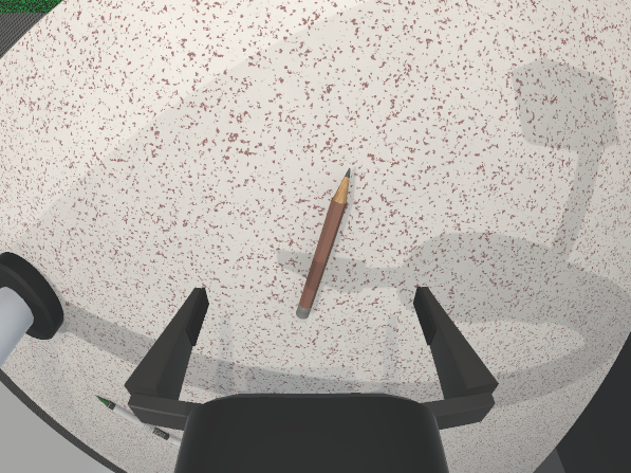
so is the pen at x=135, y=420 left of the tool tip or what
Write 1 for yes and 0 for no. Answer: 1
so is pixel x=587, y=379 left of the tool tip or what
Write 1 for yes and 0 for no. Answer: 0
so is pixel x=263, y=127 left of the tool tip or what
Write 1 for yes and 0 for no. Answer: 1
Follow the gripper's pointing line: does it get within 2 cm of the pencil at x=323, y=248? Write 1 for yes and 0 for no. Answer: 1
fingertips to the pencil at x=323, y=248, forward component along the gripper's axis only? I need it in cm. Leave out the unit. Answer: 3.6
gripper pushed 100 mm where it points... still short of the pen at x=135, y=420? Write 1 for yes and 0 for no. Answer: 0
